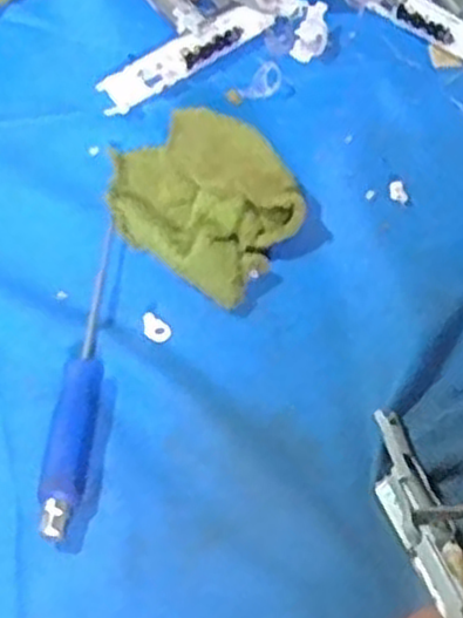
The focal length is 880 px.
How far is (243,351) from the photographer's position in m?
0.431

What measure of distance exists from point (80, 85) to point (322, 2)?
16.4 cm

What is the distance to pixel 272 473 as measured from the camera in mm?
388

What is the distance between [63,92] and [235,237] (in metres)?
0.180

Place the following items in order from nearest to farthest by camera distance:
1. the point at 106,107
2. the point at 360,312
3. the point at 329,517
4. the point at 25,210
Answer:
1. the point at 329,517
2. the point at 360,312
3. the point at 25,210
4. the point at 106,107

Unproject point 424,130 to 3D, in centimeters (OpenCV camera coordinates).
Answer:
(11.5, -10.5, 53.7)

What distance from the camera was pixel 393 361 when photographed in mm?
420

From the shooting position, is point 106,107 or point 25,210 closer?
point 25,210

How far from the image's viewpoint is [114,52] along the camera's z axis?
1.982ft

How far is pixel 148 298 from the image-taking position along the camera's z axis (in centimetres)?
46.6

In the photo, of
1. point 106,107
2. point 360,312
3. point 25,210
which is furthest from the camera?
point 106,107

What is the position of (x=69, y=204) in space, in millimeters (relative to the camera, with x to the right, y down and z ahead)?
(-90, -57, 508)

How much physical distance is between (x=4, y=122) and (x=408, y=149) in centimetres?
24.7

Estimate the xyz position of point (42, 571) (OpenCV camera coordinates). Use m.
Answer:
(-0.081, 0.112, 0.370)

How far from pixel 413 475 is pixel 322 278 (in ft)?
0.409

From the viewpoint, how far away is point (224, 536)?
37.2 centimetres

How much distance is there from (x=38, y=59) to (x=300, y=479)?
14.15 inches

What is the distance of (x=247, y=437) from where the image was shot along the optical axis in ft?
1.309

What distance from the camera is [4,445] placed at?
413 mm

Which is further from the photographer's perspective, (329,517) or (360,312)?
(360,312)

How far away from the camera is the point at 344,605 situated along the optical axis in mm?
357

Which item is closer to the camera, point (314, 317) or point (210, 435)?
point (210, 435)

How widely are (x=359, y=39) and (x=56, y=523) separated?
1.250 ft
